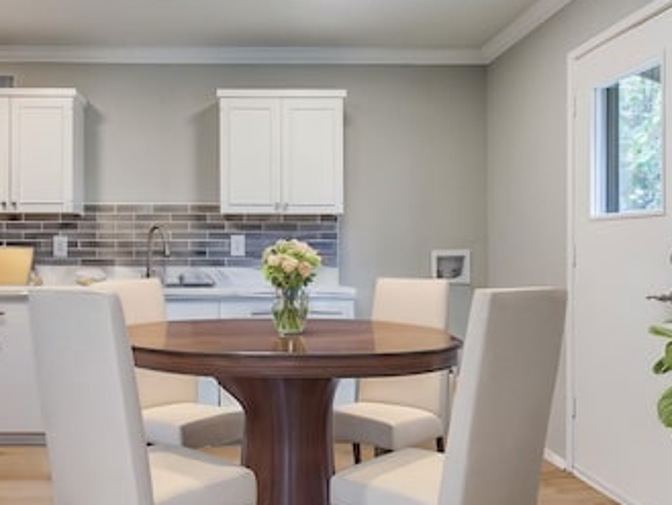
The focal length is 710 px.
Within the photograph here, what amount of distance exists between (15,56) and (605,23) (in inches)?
135

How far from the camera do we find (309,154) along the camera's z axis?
4422 mm

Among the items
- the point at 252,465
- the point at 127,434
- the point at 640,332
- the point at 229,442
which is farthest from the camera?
the point at 640,332

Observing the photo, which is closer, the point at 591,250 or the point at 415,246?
the point at 591,250

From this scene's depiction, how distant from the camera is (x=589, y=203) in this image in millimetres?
3520

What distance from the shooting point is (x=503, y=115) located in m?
4.64

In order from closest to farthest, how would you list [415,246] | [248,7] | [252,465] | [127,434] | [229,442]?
[127,434] < [252,465] < [229,442] < [248,7] < [415,246]

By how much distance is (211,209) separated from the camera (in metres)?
4.68

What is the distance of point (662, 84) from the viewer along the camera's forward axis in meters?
2.96

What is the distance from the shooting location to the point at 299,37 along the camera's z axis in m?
4.40

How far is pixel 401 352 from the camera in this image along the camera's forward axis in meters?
1.76

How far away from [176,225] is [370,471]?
3102 millimetres

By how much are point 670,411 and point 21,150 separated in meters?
3.66

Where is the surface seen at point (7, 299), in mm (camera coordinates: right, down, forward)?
(-1869, 267, 3833)

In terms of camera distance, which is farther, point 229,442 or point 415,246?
point 415,246

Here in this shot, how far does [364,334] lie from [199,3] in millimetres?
2316

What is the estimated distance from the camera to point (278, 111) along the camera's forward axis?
14.4 ft

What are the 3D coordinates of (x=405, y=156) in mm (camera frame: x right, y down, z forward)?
(450, -645, 4867)

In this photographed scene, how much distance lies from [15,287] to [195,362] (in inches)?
112

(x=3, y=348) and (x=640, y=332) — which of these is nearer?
(x=640, y=332)

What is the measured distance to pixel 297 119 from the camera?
440 centimetres

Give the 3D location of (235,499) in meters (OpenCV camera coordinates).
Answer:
(-0.26, 0.63, 1.78)

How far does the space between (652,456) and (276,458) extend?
1783 millimetres
